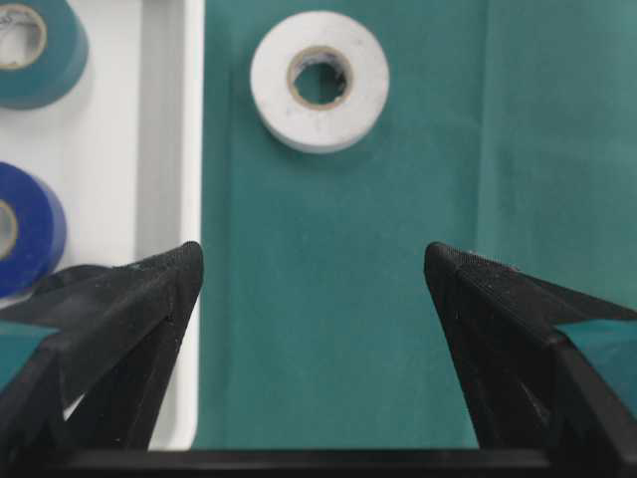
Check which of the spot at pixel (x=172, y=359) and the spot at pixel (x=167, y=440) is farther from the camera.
Out of the spot at pixel (x=172, y=359) and the spot at pixel (x=167, y=440), the one further from the camera is the spot at pixel (x=167, y=440).
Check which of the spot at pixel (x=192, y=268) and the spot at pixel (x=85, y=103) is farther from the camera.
Out of the spot at pixel (x=192, y=268) and the spot at pixel (x=85, y=103), the one further from the camera is the spot at pixel (x=85, y=103).
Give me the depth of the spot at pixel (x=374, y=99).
The range from the camera to the spot at pixel (x=374, y=99) is 34.5 centimeters.
